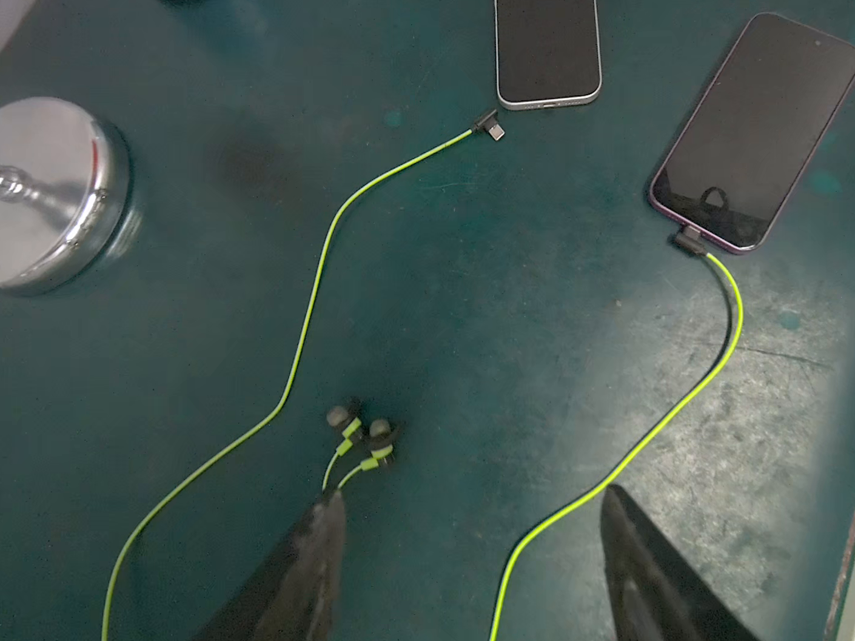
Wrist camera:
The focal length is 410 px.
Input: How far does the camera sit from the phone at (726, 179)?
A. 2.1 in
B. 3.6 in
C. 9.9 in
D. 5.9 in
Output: C. 9.9 in
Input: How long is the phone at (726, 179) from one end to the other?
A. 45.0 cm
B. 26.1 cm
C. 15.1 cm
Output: C. 15.1 cm
